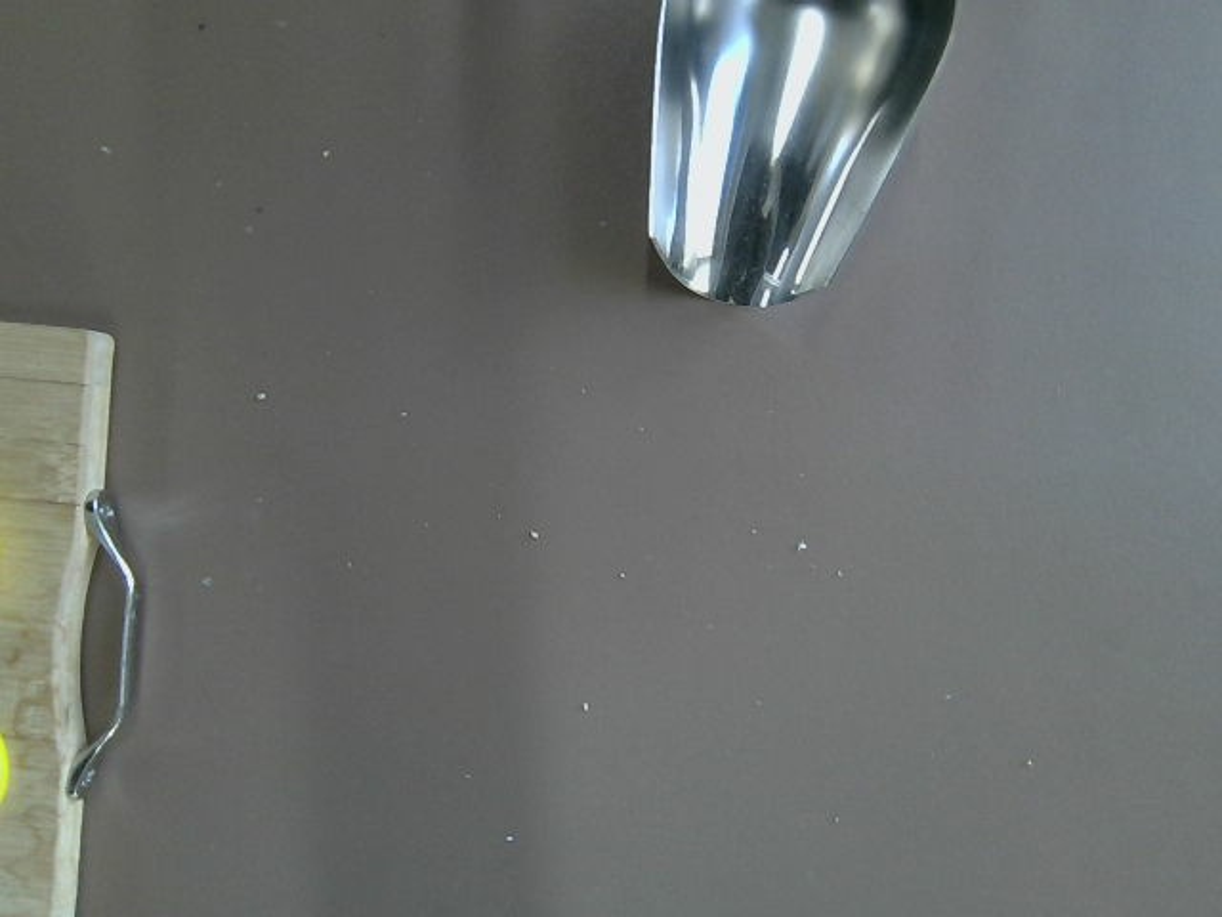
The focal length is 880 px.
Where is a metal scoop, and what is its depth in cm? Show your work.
Pixel: (787, 100)
Edges: (654, 145), (896, 154)
Span in pixels = √((896 - 654)² + (154 - 145)²) = 242 px
Physical span ≈ 8.4 cm
Depth = focal length · physical span / span in pixels = 880 · 8.4 / 242 = 30.5 cm
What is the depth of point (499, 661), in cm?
34.1
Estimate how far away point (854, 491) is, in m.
0.338
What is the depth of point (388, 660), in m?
0.342
